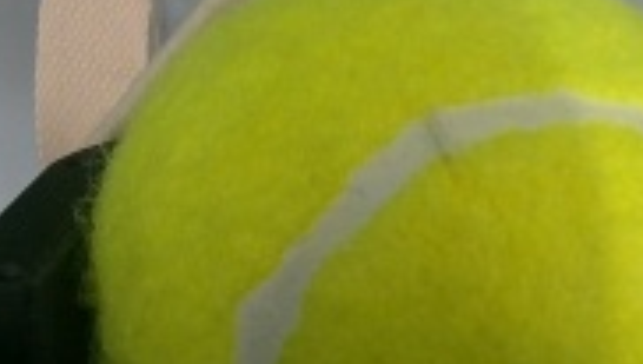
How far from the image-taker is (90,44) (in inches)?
6.46

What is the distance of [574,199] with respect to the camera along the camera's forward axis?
2.32 inches

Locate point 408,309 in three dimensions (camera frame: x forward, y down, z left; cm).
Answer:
(5.8, 1.0, -0.7)

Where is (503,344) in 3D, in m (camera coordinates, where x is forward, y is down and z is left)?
(0.057, 0.012, -0.014)

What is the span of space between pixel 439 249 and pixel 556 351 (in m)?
0.012

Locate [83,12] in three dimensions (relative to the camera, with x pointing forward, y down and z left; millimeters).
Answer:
(164, -36, 50)

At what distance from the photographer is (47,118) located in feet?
0.519

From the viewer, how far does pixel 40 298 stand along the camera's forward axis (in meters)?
0.072

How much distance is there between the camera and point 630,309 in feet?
0.193

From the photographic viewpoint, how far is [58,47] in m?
0.162

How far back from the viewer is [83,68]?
163 millimetres

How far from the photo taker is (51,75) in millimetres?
160

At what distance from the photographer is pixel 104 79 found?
0.164 meters
